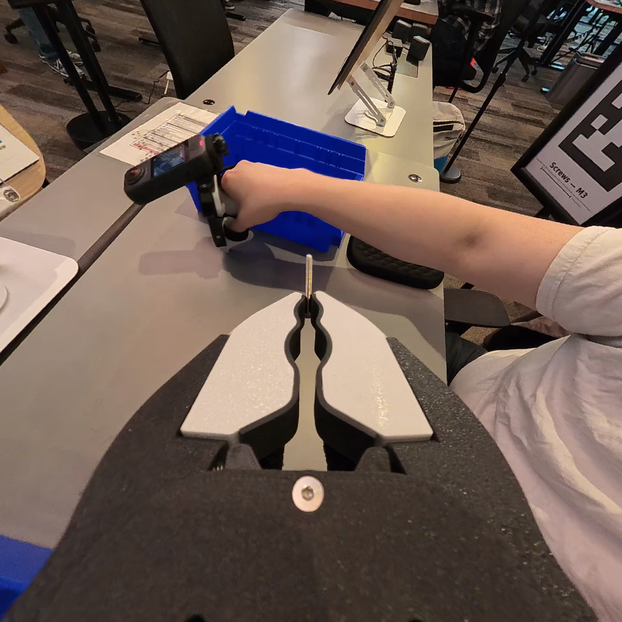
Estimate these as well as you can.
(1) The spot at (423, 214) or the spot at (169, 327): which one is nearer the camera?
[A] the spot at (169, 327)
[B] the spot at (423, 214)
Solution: B
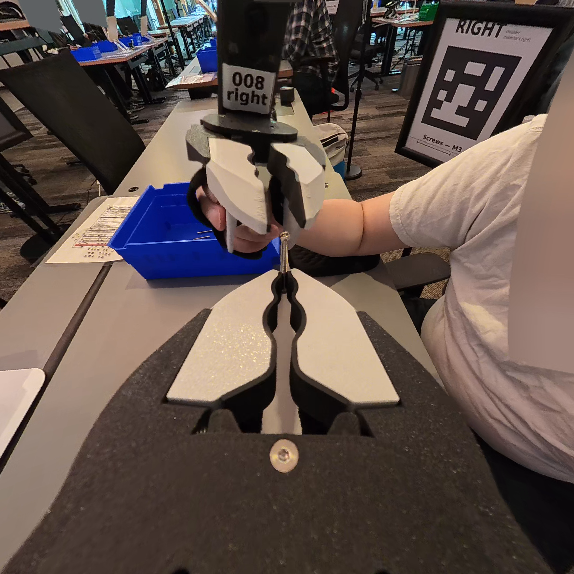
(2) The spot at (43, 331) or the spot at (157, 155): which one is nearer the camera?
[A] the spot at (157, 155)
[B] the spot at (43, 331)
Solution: B
